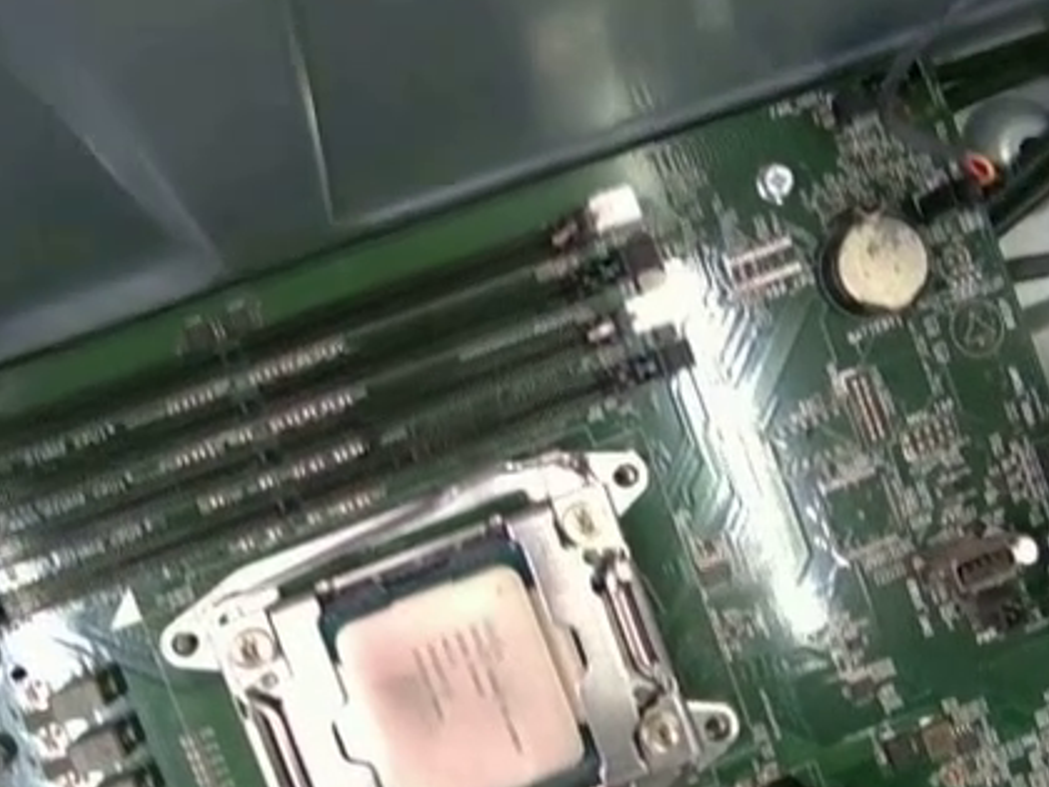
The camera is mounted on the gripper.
### If I tell someone standing where the camera is to look right of the cpu to find the metal-framed socket, is that correct advice?
no

### After a horizontal flip of the picture, would the cpu sit further to the left or right than the coin battery near (875, 263)?
right

### Seen from in front of a backlit sign showing this photo, does the coin battery near (875, 263) appear to the left or right of the metal-framed socket?
right

### Picture a shutter sliding down over the image from the top. Which gets covered first: the coin battery near (875, 263) or the metal-framed socket?
the coin battery

